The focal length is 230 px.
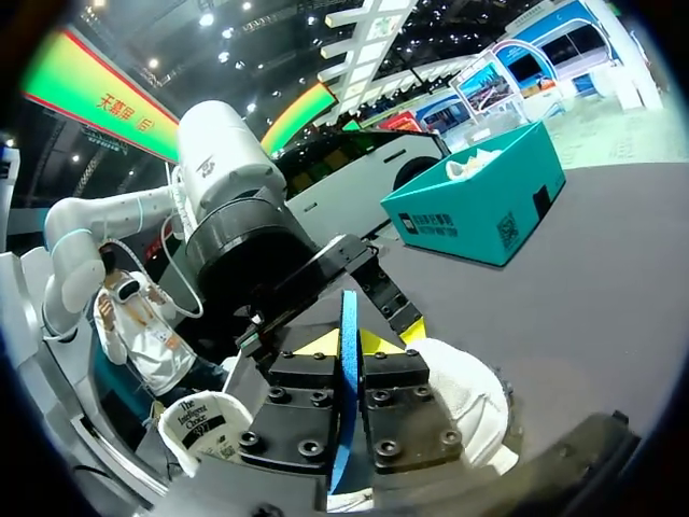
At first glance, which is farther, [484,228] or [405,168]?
[405,168]

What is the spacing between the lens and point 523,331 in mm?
170

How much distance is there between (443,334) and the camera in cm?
25.3

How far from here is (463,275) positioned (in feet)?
1.089

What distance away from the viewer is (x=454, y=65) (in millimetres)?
5602

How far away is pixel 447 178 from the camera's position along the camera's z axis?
2.077 ft

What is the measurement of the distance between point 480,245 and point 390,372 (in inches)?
11.71

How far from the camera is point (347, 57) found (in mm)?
5306

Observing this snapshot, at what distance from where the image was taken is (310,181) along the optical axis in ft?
8.294

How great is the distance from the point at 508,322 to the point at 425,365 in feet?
0.625

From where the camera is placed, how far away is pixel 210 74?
12.360 ft

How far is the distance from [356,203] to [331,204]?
29.2cm

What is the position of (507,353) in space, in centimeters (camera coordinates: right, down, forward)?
(15.3, 10.2, 16.4)

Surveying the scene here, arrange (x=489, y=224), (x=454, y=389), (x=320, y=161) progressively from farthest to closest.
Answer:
(x=320, y=161) > (x=489, y=224) > (x=454, y=389)

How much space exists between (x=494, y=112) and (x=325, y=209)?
5.564m

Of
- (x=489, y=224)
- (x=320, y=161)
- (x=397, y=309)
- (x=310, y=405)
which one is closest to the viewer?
(x=310, y=405)

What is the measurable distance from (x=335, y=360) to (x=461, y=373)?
2.43 inches

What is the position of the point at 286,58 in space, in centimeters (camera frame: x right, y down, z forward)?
(-169.5, -513.8, 443.2)

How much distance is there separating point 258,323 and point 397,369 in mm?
132

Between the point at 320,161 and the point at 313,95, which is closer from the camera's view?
the point at 320,161

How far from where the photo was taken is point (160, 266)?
7.050 ft

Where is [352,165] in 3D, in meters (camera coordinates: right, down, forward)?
(0.035, -0.944, 2.487)

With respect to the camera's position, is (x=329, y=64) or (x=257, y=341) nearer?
(x=257, y=341)
